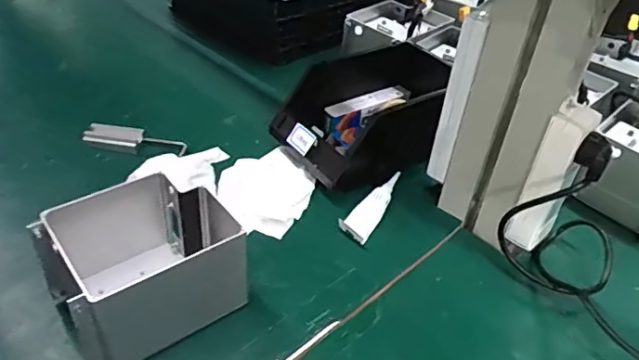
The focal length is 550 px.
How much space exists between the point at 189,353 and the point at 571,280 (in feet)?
1.486

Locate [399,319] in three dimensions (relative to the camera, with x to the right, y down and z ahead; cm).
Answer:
(8.4, 14.6, 57.1)

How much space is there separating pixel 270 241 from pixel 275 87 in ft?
1.467

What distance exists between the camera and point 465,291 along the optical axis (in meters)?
0.611

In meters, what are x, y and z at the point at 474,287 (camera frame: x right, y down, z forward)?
(0.174, 0.121, 0.616)

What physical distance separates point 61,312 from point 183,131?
482 mm

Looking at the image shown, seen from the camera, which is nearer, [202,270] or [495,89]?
[202,270]

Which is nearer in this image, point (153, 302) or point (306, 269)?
point (153, 302)

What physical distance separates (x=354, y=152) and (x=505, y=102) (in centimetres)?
18.7

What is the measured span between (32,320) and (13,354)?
0.036 m

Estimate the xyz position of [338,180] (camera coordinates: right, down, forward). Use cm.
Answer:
(2.4, 0.1, 68.9)

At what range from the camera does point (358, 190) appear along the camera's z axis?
2.325 feet

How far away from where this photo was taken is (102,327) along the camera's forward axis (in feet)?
1.485

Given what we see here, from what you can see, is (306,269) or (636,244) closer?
(306,269)

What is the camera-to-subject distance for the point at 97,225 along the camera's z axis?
54.7 cm

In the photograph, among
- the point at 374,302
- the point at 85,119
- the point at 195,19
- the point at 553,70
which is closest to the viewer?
the point at 553,70

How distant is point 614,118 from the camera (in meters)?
0.740

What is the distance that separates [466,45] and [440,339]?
1.013 feet

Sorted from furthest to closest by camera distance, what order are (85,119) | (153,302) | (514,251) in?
1. (85,119)
2. (514,251)
3. (153,302)

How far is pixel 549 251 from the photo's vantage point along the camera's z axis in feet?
2.207

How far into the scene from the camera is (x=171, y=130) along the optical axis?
957 mm

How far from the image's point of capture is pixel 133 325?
1.541 feet

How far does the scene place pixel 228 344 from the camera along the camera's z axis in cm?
52.3
